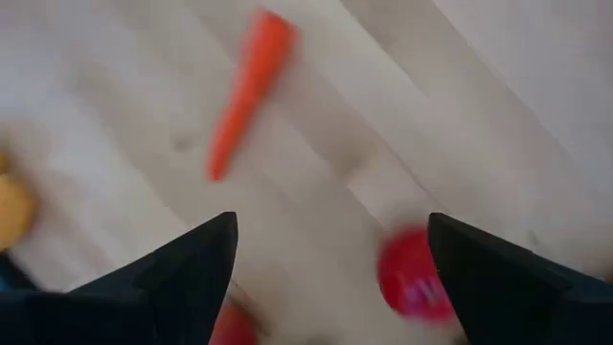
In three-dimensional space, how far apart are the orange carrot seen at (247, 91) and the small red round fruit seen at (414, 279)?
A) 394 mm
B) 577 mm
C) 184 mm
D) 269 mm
C)
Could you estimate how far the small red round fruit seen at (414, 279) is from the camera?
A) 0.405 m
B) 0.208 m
B)
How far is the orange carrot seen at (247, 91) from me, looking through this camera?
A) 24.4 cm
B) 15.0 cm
A)
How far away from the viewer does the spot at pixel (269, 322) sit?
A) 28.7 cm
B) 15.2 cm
A)
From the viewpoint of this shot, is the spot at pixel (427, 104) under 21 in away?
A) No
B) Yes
B)
